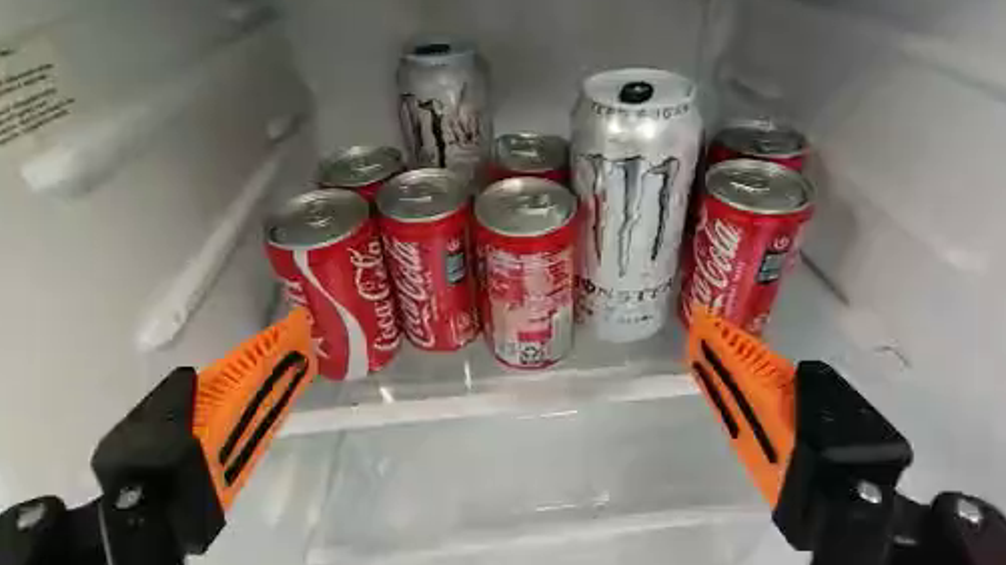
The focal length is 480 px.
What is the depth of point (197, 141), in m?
0.267
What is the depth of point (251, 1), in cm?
34.7
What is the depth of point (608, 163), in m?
0.233
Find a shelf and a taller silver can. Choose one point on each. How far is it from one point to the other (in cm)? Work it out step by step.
Shelf: at (481, 405), depth ≈ 25.6 cm
Taller silver can: at (636, 209), depth ≈ 24.0 cm
Offset across the image ≈ 13.1 cm
Depth offset = 25.6 − 24.0 = 1.6 cm
Distance = √(offset across the image² + depth offset²) = √(13.1² + 1.6²) = 13.2 cm
